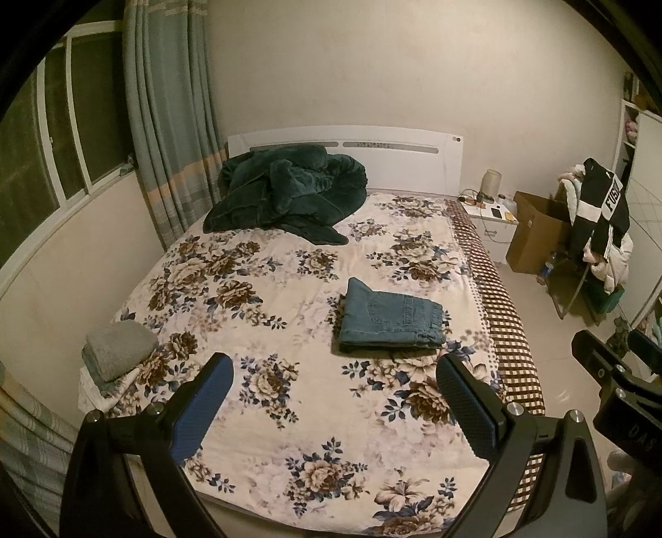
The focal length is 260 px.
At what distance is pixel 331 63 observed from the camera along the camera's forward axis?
120.5cm

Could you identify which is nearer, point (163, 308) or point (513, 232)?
point (163, 308)

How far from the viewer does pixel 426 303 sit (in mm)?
772

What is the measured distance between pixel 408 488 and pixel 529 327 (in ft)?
4.708

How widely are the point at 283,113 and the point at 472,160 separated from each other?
1.401 metres

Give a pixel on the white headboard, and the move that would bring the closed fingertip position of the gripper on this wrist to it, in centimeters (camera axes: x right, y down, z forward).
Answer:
[351,143], offset (13.1, -98.1, 141.4)

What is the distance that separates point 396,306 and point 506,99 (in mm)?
1734

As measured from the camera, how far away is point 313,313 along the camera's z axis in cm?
86.1

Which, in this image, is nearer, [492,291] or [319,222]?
[492,291]

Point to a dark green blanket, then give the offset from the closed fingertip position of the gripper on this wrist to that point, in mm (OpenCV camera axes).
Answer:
(286, 190), offset (-232, -493, 1073)

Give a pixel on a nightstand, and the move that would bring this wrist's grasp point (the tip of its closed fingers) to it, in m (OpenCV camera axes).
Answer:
(492,219), offset (1.104, -0.465, 1.333)

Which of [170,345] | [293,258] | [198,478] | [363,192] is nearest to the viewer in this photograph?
[198,478]

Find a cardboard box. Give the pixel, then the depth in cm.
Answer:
[533,232], 140.7 cm

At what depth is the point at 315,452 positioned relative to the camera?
1.758 feet

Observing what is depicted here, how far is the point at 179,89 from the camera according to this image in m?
1.036

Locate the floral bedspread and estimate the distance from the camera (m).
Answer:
[269, 290], 0.953 m

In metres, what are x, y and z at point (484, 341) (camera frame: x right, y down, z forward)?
(0.509, 0.198, 0.722)

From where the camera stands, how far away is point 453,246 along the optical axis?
3.773 feet

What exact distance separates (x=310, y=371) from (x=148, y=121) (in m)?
1.468

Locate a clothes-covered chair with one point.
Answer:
(599, 232)

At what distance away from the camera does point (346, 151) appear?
62.31 inches

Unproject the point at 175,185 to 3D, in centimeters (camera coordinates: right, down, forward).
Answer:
(-97.8, -60.3, 128.0)

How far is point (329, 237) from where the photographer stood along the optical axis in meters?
1.204
